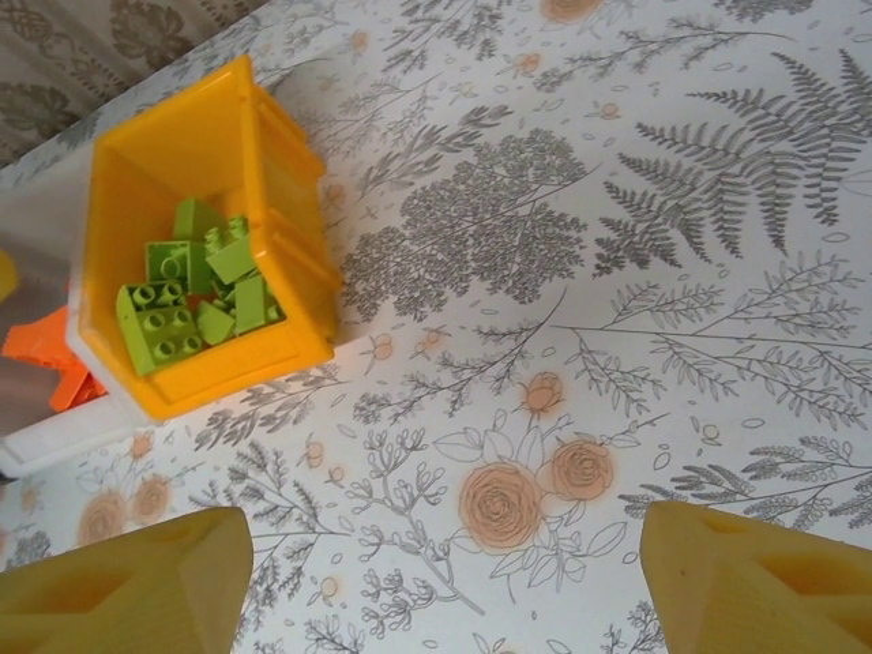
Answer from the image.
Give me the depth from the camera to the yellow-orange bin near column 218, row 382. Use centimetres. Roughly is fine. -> 29 centimetres from the camera.
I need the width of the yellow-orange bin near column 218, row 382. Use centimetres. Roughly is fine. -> Best guess: 15 centimetres.
